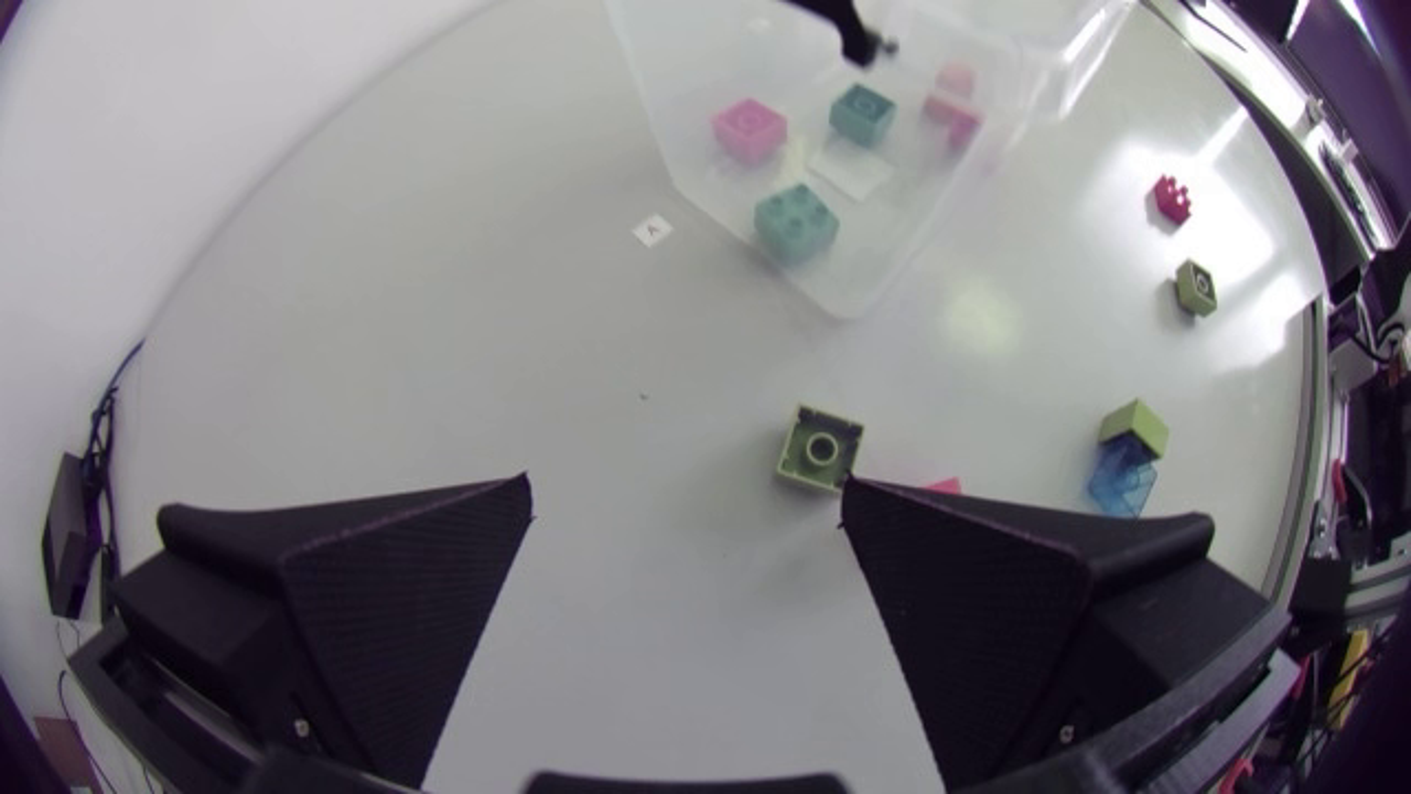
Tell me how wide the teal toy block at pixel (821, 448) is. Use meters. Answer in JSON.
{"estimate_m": 0.031}
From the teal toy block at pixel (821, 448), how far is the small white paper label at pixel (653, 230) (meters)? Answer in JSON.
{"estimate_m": 0.149}
